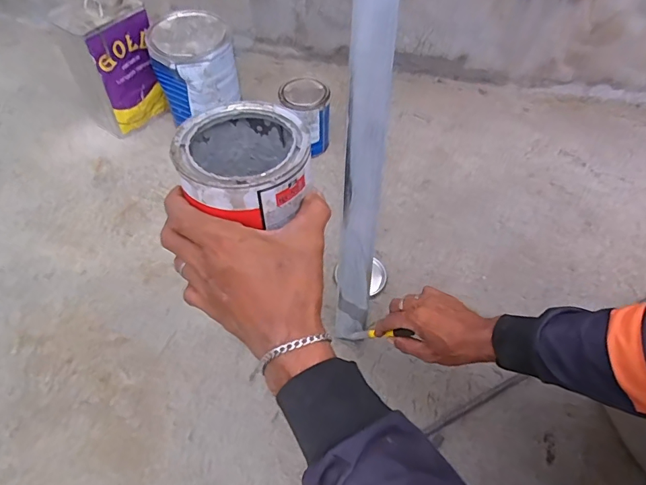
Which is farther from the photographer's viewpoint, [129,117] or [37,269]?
[129,117]

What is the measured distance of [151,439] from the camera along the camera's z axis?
626mm

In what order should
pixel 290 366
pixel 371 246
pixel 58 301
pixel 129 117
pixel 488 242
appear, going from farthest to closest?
pixel 129 117 → pixel 488 242 → pixel 58 301 → pixel 371 246 → pixel 290 366

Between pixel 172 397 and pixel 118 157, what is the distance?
53.9 cm

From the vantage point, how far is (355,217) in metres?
0.595

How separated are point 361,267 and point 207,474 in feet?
1.154

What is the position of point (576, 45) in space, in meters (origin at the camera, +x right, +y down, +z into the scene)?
(0.589, -0.457, 1.006)

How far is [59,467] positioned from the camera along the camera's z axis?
0.604 m

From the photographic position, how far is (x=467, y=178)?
93.4 cm

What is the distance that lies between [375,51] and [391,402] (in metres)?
0.492

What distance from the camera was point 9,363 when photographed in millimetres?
686

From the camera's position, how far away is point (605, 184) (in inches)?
36.48

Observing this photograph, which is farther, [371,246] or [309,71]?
[309,71]

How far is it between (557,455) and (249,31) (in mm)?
1128

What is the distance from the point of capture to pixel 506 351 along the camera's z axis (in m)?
0.473

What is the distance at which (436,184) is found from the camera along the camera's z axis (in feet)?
3.015

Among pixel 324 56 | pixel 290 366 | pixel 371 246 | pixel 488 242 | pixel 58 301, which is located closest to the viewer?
pixel 290 366

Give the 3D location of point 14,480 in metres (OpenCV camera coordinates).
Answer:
(-0.409, 0.316, 0.594)

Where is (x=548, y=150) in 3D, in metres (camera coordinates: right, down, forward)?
(0.514, -0.209, 0.987)

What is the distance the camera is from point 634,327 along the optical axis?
38.0cm

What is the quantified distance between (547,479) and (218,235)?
0.593 metres

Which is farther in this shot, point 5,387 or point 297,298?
point 5,387

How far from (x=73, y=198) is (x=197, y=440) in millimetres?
547
